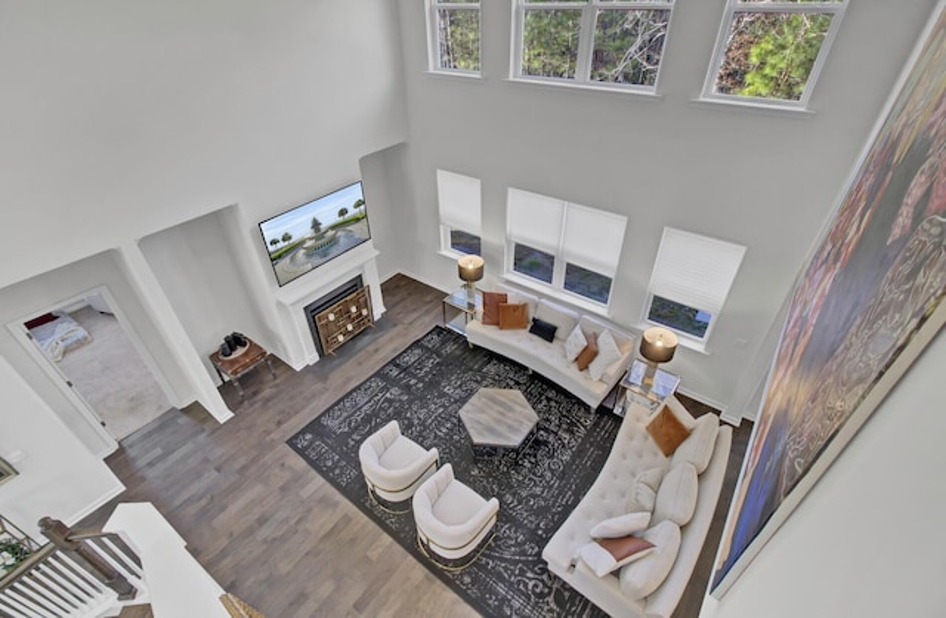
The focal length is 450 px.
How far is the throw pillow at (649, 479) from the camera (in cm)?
449.6
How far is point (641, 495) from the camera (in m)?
4.301
